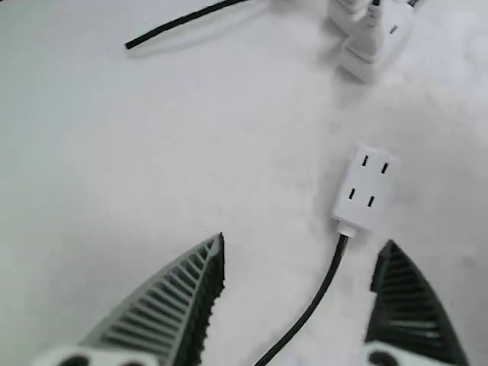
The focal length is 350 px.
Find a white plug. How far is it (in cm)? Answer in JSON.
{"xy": [377, 40], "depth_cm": 21.1}
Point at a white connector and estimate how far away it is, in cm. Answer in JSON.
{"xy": [364, 191], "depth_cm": 20.7}
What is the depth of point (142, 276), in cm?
23.1
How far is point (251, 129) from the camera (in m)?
0.223
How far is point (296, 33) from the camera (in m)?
0.222
